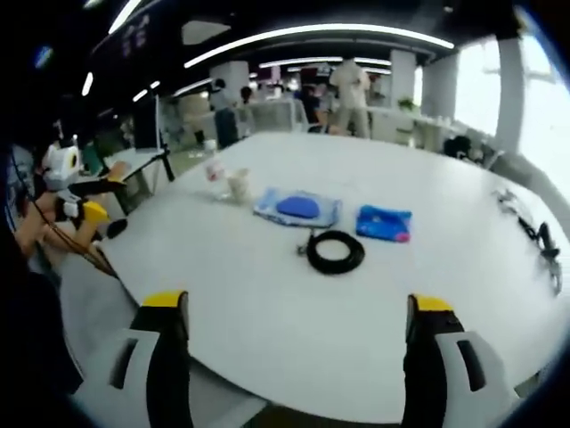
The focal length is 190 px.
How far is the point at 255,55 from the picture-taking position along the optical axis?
4288mm

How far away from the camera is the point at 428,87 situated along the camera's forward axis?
3384 mm

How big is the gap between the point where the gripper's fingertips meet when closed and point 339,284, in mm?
196

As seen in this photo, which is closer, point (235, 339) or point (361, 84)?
point (235, 339)

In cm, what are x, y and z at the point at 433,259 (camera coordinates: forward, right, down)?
(31.0, 29.4, 9.7)

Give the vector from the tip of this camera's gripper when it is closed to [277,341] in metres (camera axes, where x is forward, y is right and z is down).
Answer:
(0.098, -0.034, 0.130)

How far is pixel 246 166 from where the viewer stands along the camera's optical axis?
29.13 inches

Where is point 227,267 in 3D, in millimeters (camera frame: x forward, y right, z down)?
(342, -128, 105)

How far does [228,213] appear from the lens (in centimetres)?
48.5

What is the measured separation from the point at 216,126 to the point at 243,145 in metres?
2.90

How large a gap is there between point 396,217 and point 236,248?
360 millimetres

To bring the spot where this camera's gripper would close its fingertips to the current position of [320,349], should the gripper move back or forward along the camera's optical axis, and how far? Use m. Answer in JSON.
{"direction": "forward", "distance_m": 0.085}

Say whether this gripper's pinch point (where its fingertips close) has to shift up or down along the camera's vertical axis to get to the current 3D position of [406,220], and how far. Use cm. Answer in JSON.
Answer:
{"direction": "up", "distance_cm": 3.8}

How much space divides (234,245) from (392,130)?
3122 millimetres

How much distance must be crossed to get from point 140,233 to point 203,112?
5.63 m

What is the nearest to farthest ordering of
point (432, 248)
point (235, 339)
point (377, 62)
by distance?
1. point (235, 339)
2. point (432, 248)
3. point (377, 62)

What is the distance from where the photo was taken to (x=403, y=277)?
11.47 inches

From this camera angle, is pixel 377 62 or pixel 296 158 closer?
pixel 296 158

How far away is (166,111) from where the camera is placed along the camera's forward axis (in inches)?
163.44

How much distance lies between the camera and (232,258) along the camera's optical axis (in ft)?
1.18

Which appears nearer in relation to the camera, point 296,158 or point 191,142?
point 296,158

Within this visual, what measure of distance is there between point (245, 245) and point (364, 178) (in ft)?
1.44

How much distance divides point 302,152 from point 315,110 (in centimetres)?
173.2

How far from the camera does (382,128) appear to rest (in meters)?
2.58

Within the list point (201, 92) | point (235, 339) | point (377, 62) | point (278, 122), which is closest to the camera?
point (235, 339)

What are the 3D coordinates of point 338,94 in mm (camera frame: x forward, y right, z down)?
(2257, 644, -1675)

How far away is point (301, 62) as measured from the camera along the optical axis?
14.356 feet
